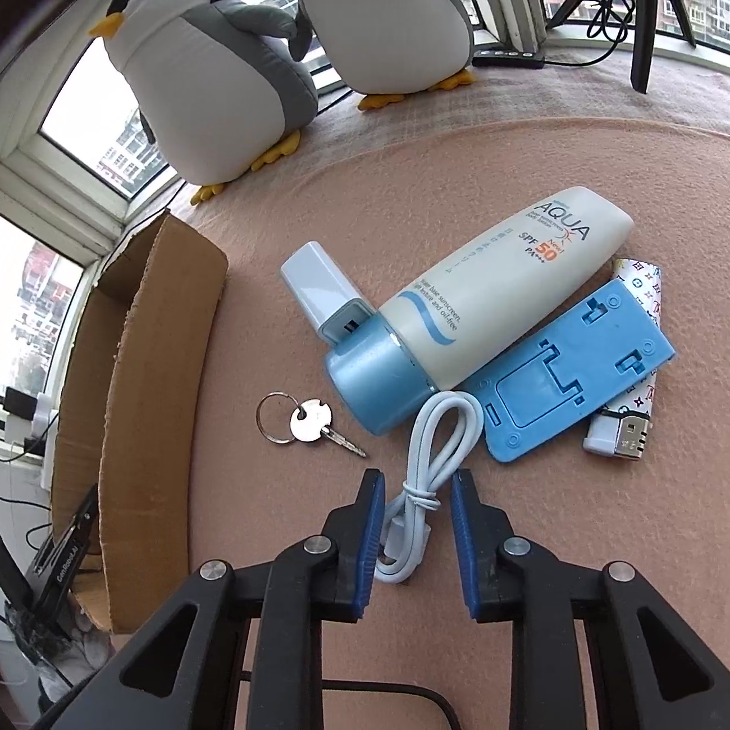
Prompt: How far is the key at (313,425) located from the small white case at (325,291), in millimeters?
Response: 60 mm.

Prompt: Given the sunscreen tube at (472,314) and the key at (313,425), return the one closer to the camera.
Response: The sunscreen tube.

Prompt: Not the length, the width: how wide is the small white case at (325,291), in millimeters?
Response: 22 mm.

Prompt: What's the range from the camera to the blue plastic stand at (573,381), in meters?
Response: 0.112 m.

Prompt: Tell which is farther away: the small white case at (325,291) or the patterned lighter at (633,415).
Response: The small white case.

